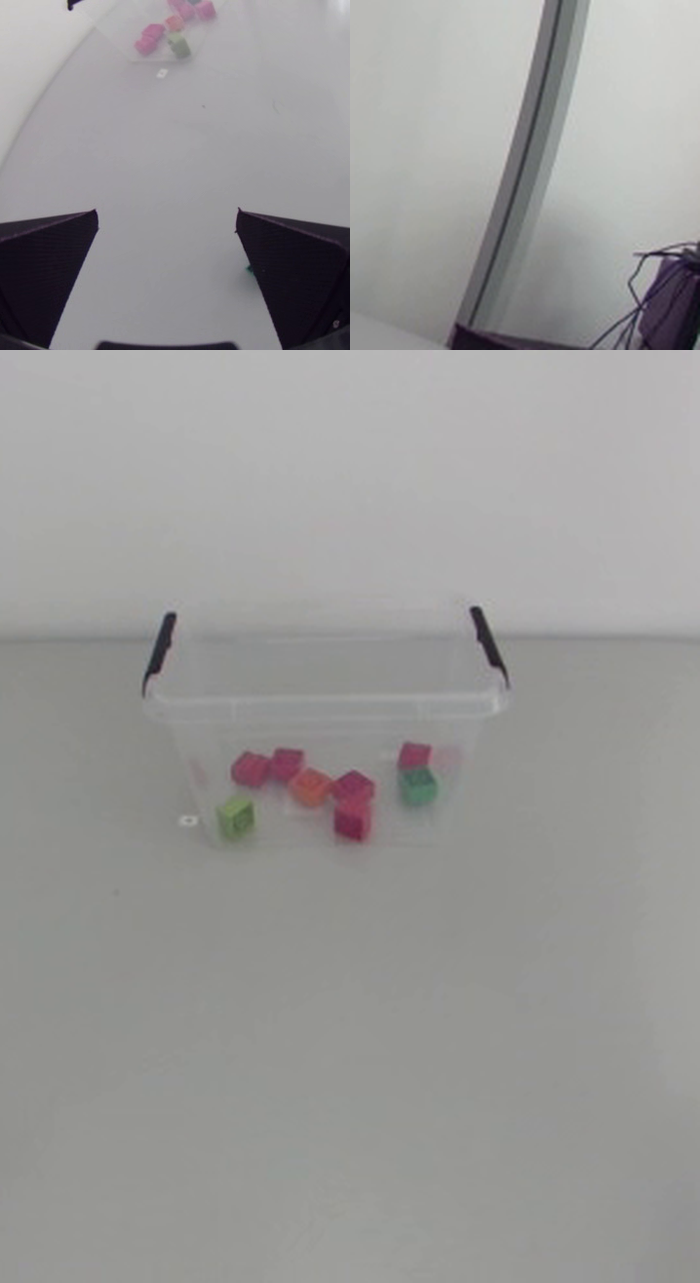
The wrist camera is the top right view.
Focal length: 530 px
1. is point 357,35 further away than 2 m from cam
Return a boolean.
false
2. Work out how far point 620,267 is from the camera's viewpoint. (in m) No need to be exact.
1.40
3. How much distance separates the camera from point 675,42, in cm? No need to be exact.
143
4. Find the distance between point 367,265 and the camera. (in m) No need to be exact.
0.88
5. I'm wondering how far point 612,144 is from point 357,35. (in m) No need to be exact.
0.70
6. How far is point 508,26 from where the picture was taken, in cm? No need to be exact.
100
